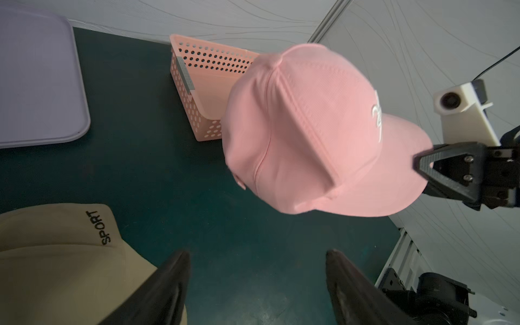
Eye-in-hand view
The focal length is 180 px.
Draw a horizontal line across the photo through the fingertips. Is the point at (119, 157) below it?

nope

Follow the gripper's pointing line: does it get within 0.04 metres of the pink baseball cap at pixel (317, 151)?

nope

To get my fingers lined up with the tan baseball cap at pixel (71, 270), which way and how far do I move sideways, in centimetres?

left by 17.7 centimetres

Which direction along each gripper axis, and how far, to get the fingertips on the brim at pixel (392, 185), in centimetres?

right by 14.6 centimetres, then down by 2.6 centimetres, then forward by 9.9 centimetres

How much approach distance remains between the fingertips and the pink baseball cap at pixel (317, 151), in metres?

0.064 metres

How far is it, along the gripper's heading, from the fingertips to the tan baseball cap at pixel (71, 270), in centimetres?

4.7 centimetres

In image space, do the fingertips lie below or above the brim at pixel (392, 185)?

below

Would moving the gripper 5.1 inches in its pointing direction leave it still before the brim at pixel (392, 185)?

nope

